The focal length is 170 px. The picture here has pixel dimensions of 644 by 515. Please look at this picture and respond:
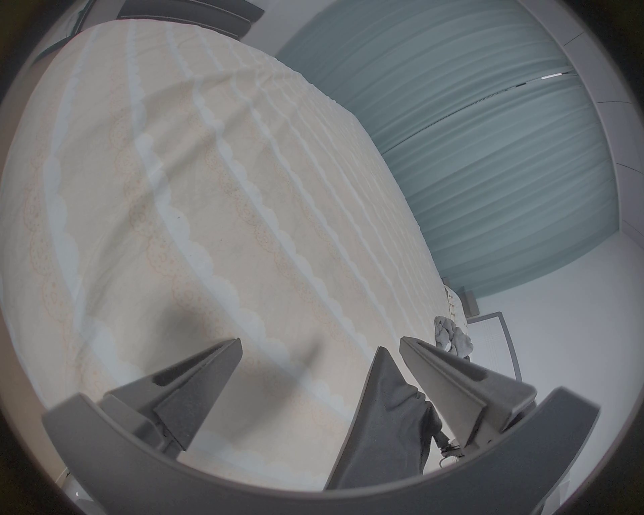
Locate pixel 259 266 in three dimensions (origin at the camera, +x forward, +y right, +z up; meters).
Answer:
(0.134, -0.049, -0.007)

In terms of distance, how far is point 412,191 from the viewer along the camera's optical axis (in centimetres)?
129.4

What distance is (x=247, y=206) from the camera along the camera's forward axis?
14.3cm

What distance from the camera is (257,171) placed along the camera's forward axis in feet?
0.534

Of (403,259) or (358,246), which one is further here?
(403,259)

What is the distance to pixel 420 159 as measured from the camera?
1145 millimetres

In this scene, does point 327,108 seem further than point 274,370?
Yes

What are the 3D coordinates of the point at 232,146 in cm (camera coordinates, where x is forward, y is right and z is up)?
(14.6, -9.1, 11.4)

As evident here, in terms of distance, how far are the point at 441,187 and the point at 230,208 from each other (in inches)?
61.57

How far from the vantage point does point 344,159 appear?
377 mm

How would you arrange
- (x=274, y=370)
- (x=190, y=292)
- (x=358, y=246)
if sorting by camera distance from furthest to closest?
(x=358, y=246), (x=274, y=370), (x=190, y=292)

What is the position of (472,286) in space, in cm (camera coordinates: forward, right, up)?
(141.9, 154.8, -29.1)

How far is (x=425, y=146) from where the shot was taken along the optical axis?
3.545 feet

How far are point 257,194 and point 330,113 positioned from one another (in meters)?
0.557

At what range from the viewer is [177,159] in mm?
101

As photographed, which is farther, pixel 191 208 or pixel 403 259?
pixel 403 259

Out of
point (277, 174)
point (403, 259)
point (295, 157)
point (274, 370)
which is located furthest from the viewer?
point (403, 259)

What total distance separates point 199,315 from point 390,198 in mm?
689

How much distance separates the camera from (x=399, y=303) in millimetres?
326

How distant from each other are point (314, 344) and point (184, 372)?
113mm

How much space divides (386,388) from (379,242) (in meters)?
0.259

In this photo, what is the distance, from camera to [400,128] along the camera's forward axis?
3.598 ft

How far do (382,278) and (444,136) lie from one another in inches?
56.68
